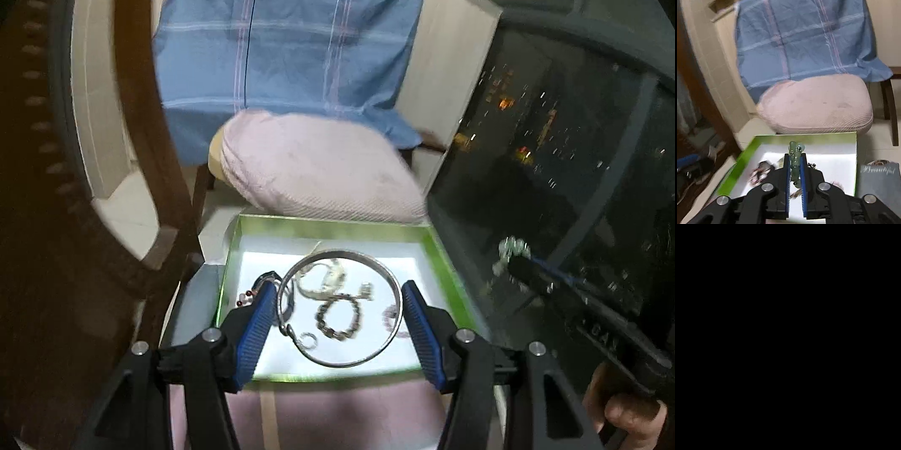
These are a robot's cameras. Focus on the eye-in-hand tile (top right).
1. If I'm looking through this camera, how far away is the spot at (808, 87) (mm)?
That's 572 mm.
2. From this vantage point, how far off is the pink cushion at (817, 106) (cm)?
Estimated at 42.5 cm.
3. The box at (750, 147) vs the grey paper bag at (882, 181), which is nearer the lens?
That would be the grey paper bag.
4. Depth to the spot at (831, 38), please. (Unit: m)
Close to 0.815 m.
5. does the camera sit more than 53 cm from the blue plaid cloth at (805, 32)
yes
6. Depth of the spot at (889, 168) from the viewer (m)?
Looks like 0.261 m.
